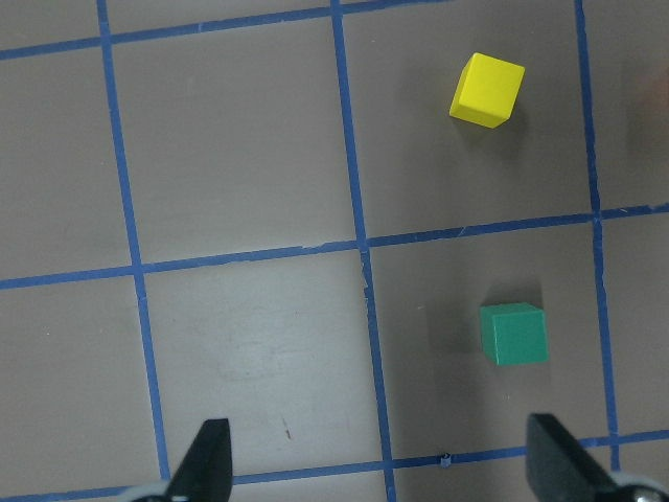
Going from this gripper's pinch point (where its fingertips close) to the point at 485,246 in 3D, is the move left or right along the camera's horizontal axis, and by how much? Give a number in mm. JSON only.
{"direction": "right", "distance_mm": 141}

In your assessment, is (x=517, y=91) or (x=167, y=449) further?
(x=167, y=449)

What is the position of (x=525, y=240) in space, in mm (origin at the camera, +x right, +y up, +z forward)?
(194, 10, 503)

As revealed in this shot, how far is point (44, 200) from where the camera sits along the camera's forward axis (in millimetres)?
512

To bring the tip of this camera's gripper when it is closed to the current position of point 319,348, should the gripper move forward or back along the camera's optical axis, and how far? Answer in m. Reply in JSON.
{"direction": "forward", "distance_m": 0.355}

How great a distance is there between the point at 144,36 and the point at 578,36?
445 millimetres

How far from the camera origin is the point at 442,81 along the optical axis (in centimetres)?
49.5

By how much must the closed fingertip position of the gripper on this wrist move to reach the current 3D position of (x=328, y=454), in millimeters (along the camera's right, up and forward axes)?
(-23, -162, 362)

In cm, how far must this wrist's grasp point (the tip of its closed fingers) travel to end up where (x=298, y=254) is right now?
35.8

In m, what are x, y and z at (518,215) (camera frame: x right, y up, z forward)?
(0.187, 0.035, 0.502)

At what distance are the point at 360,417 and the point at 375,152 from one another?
0.283 metres

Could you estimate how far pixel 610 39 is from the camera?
19.24 inches

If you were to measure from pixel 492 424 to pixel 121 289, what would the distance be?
0.422 meters

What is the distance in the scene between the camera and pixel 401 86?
497mm

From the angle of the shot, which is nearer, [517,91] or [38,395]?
[517,91]

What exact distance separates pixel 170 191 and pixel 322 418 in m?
0.291

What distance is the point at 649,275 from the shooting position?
50.3 cm

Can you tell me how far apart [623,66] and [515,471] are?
1.434 feet

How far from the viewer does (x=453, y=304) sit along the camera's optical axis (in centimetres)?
50.9

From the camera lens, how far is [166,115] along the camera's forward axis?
1.653 feet

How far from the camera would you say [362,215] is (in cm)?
50.6

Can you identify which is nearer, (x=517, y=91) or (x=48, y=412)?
(x=517, y=91)

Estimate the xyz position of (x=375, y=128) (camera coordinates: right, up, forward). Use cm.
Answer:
(3.8, 12.6, 50.0)

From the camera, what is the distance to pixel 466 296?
50.8 centimetres

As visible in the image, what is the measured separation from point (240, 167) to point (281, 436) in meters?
0.291
